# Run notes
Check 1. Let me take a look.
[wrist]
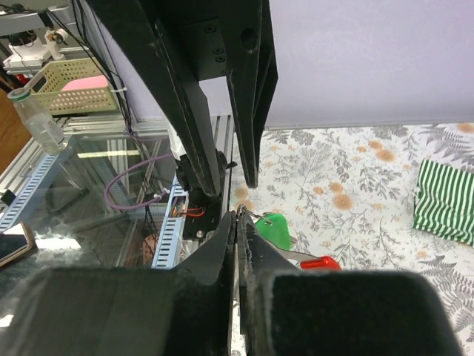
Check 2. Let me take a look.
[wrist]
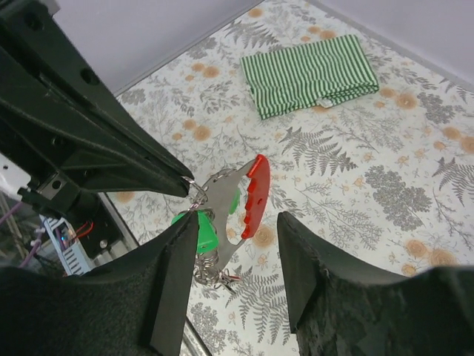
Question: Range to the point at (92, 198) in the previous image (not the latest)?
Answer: 25.9 inches

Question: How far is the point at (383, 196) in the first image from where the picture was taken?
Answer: 23.2 inches

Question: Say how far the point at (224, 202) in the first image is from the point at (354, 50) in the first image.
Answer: 18.4 inches

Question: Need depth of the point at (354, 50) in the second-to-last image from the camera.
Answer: 26.5 inches

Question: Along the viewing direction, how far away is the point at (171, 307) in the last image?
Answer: 3.6 inches

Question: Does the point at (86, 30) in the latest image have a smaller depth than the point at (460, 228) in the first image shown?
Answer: no

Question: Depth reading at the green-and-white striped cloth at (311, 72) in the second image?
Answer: 25.4 inches

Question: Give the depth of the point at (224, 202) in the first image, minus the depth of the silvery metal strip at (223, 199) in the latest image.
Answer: 16.4 inches

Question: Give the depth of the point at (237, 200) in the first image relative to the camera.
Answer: 24.3 inches

